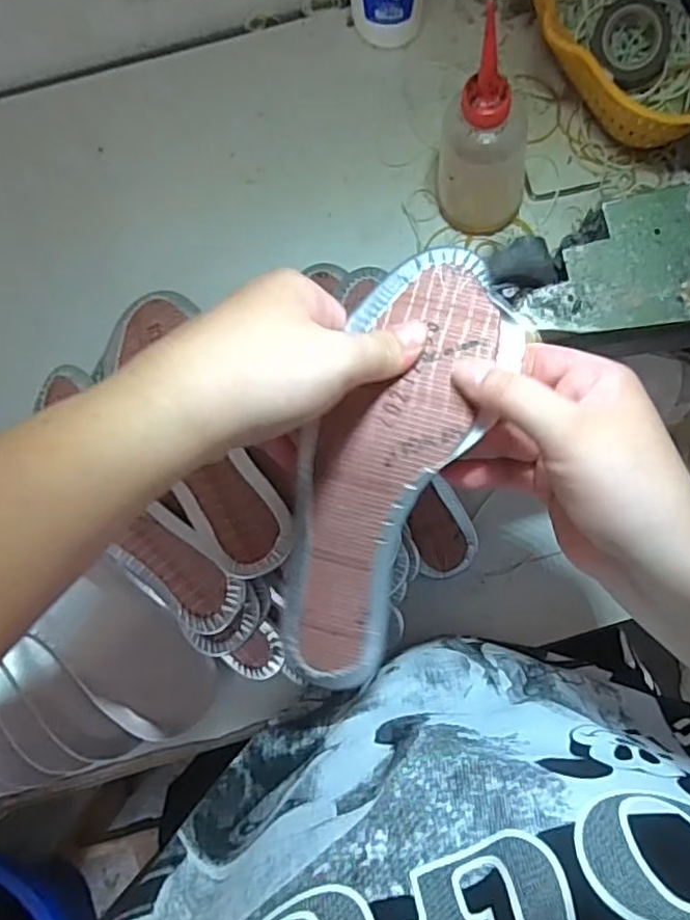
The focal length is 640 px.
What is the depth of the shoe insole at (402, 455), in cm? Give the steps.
Endpoints: (475, 255), (285, 662)
Actual size ~ 22.0 cm
Apparent size = sqrt((475 - 285)**2 + (662 - 255)**2) = 449 px
Distance from the camera = focal length * actual size / apparent size = 640 * 22.0 / 449 = 31.4 cm
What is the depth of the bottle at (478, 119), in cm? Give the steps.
Endpoints: (488, 2), (477, 237)
Actual size ~ 15.6 cm
Apparent size = sqrt((488 - 477)**2 + (237 - 2)**2) = 235 px
Distance from the camera = focal length * actual size / apparent size = 640 * 15.6 / 235 = 42.5 cm
